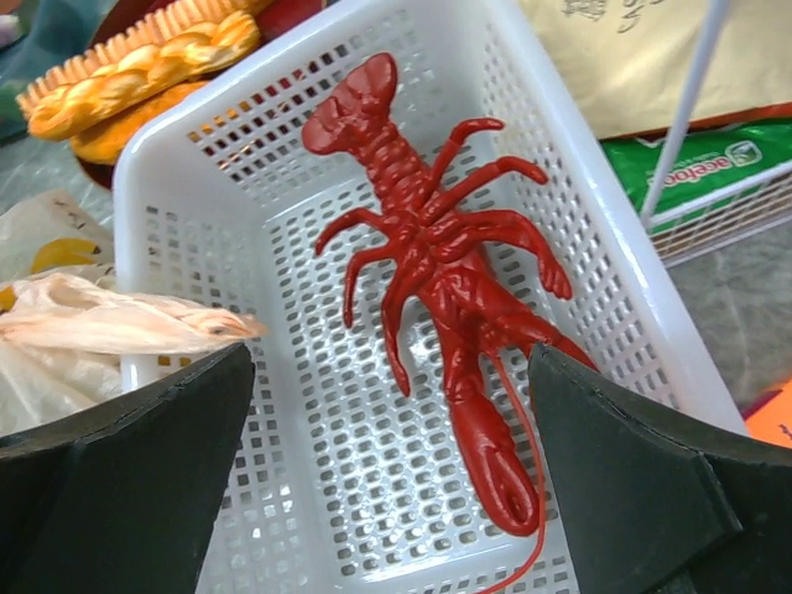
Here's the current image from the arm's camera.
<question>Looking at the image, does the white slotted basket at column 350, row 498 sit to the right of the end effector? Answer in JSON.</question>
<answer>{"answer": false}</answer>
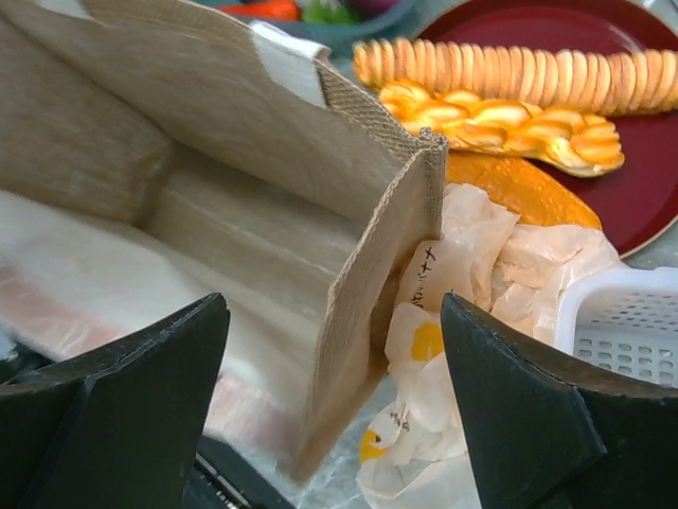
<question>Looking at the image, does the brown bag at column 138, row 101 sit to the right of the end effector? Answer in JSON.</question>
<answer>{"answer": false}</answer>
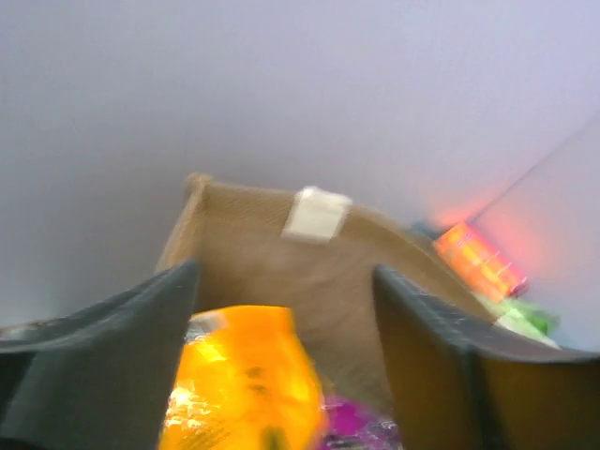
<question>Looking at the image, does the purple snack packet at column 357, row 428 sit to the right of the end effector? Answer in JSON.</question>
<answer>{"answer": true}</answer>
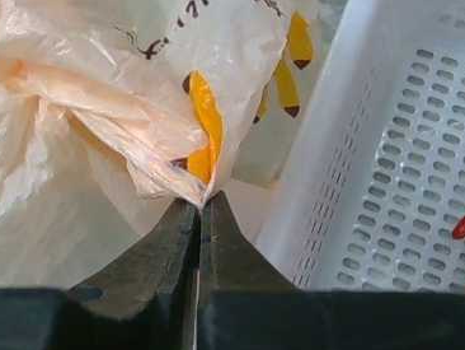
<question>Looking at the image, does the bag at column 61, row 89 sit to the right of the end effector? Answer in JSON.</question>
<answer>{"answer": false}</answer>
